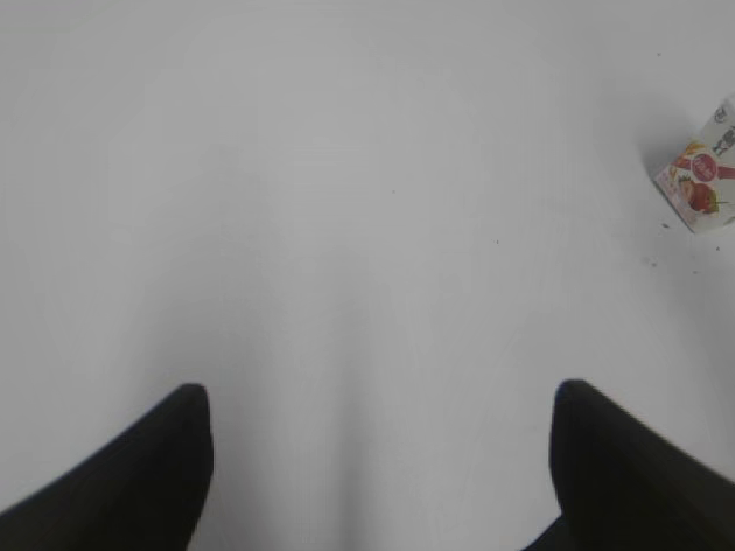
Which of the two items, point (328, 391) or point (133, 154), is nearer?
point (328, 391)

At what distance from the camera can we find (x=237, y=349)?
1.148ft

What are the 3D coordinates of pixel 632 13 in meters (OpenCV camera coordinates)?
(0.252, -0.249, 0.541)

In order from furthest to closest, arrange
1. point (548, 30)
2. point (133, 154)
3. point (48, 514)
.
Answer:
point (548, 30) → point (133, 154) → point (48, 514)

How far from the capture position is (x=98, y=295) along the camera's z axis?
36.4 cm

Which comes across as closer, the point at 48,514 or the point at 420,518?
the point at 48,514

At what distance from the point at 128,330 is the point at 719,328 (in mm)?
371

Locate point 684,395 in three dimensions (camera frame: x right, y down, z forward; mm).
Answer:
(189, 71, 349)

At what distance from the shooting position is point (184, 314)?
0.36 metres

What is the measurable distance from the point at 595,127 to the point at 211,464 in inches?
17.04

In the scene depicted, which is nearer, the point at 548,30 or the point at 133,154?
the point at 133,154

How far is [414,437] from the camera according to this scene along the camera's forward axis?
0.33 meters

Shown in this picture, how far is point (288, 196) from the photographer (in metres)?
0.41

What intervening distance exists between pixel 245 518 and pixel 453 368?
0.14 m

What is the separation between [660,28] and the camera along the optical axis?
0.53 m

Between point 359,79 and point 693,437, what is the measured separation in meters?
0.35

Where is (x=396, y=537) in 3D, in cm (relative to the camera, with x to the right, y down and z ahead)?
(1.5, 13.4, 30.2)

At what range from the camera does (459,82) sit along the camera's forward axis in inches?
18.93

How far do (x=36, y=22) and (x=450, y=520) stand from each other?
1.668ft

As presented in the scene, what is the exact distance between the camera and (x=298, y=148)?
0.43m

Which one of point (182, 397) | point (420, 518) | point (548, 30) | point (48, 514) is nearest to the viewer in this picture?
point (48, 514)

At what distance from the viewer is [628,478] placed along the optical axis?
0.09m

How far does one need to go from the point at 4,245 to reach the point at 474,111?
1.162 ft
